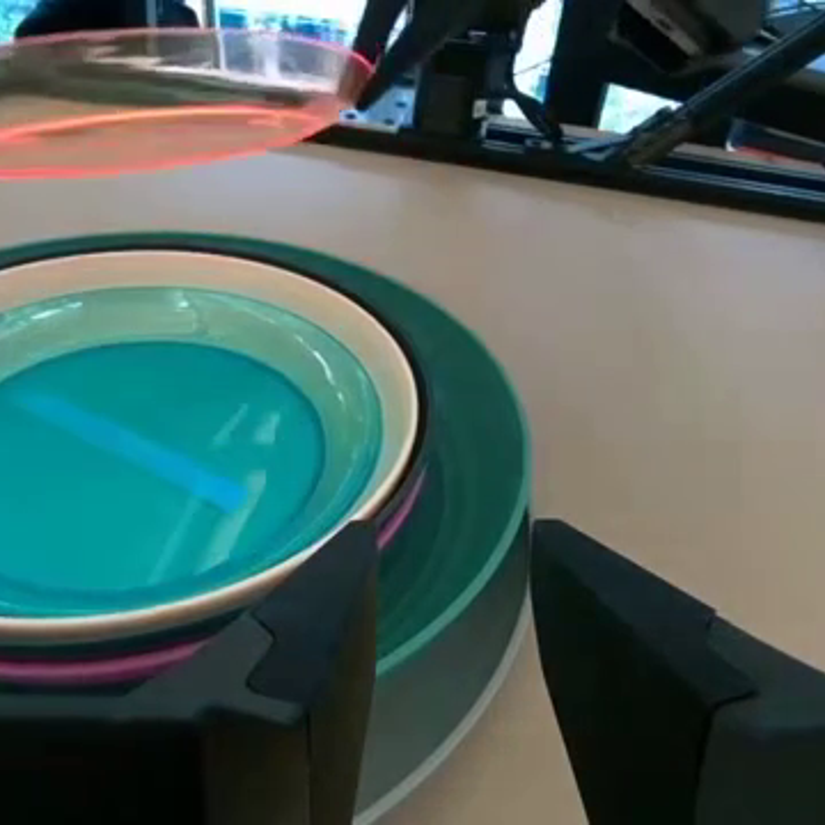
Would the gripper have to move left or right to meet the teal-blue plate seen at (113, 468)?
left

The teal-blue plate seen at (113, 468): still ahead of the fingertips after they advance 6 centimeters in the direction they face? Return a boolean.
True

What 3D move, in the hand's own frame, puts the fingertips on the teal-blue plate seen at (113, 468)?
Left 9.6 centimeters, then down 3.9 centimeters, then forward 11.9 centimeters

